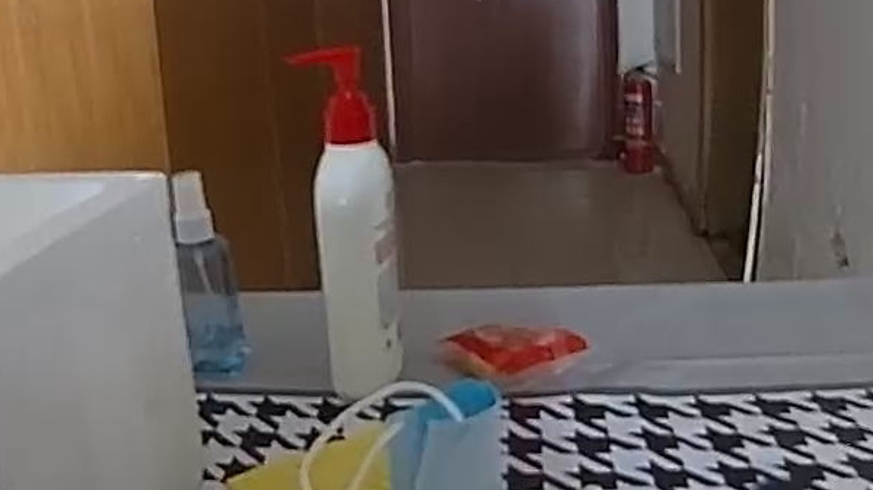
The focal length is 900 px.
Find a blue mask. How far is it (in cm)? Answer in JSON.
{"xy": [448, 468], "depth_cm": 32.6}
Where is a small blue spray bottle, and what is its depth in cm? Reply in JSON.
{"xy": [207, 301], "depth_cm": 54.9}
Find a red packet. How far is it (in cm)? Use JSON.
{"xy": [510, 352], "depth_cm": 51.2}
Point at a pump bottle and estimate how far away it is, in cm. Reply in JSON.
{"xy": [357, 242], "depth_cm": 48.7}
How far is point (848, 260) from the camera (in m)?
1.512
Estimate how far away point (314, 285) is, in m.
2.663
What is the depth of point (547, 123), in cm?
397.4
